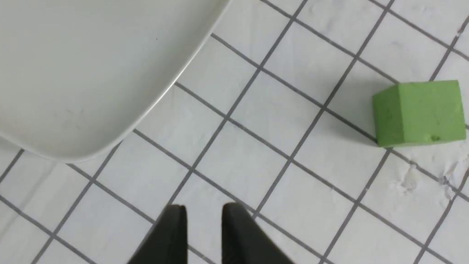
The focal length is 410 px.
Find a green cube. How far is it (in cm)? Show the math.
Location: (419, 119)
Endpoints: (416, 82), (421, 144)
Size in the image = √((421 - 416)² + (144 - 82)²) = 62 px
Actual size ≈ 3.5 cm
Distance from the camera = focal length × actual size / size in the image = 410 × 3.5 / 62 = 23.1 cm
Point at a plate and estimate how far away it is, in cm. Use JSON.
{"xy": [52, 41], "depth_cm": 27.0}
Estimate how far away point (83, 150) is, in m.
0.25
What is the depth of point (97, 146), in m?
0.25
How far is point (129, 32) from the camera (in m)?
0.27
